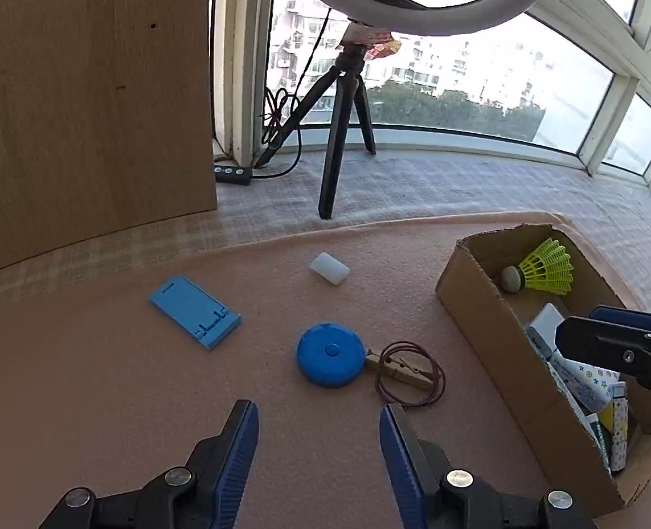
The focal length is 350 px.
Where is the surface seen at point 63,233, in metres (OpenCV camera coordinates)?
(-0.299, -0.048, 0.321)

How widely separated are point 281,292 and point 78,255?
0.784 ft

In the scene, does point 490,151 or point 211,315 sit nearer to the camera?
point 211,315

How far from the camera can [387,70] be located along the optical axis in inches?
20.60

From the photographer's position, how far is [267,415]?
235mm

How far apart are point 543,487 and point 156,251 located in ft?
1.429

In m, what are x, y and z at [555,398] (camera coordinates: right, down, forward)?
(0.173, 0.092, 0.206)

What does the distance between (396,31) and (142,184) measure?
318 mm

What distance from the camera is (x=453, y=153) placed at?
0.626 metres

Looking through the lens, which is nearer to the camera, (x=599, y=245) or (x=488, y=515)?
(x=488, y=515)

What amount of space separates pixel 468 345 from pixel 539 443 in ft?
0.378

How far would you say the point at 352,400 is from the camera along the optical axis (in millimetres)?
252

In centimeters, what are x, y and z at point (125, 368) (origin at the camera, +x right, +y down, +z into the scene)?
(-16.3, 7.9, 24.1)

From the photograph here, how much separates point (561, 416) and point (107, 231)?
1.572ft

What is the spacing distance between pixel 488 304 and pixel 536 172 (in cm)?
58.9

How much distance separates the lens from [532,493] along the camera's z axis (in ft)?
0.671

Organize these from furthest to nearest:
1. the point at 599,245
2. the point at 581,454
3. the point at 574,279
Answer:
the point at 599,245 > the point at 574,279 > the point at 581,454

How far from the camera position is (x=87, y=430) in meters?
0.197

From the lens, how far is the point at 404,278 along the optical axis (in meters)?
0.354

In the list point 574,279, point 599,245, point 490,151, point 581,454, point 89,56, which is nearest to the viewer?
point 581,454

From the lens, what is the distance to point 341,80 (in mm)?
373

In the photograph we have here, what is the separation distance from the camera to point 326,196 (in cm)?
40.2
